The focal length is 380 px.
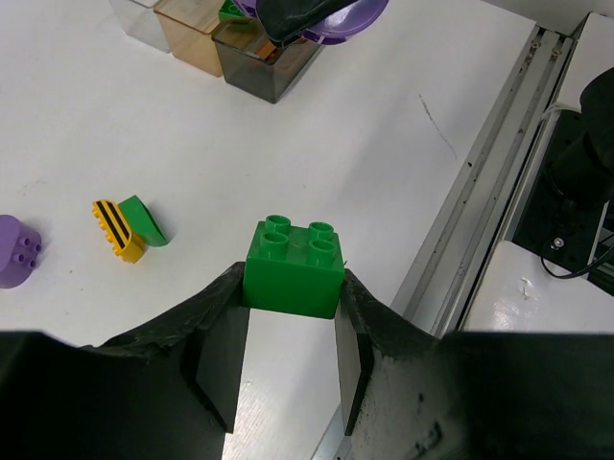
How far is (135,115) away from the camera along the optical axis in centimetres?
43.8

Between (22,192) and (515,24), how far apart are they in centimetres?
65.1

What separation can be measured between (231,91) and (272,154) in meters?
0.106

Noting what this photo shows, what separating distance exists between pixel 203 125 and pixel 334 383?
31.2 cm

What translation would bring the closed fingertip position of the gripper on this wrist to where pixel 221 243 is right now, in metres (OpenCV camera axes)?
(-0.079, -0.006, 0.225)

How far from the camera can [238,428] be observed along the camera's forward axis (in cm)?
31.0

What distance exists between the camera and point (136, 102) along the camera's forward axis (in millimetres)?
446

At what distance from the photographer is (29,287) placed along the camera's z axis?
13.88 inches

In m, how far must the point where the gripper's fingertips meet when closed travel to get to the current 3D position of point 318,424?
0.218

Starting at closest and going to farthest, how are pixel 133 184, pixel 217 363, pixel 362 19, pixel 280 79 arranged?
1. pixel 217 363
2. pixel 362 19
3. pixel 133 184
4. pixel 280 79

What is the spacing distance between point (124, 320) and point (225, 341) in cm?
28.1

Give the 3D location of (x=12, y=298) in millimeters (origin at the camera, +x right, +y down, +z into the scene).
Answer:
(-275, 61, 348)

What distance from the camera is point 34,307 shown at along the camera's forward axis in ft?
1.132

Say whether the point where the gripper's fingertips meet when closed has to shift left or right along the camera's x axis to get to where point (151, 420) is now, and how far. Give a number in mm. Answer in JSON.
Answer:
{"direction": "left", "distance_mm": 19}

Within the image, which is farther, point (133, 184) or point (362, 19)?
point (133, 184)

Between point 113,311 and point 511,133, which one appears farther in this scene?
point 511,133

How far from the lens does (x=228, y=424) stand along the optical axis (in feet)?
0.364

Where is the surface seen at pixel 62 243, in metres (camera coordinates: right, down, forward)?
(-0.243, 0.010, 0.371)

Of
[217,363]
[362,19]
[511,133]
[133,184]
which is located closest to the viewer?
[217,363]

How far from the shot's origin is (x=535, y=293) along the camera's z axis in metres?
0.355

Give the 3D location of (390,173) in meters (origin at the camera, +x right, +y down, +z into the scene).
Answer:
(0.092, -0.065, 0.413)

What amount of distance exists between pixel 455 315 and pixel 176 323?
0.329 meters

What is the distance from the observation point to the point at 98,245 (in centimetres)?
37.1

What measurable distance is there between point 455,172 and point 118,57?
1.439 ft

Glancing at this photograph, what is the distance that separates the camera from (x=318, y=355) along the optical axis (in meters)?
0.335

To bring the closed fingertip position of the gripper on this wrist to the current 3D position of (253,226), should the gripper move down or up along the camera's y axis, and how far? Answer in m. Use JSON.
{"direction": "up", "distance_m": 0.024}
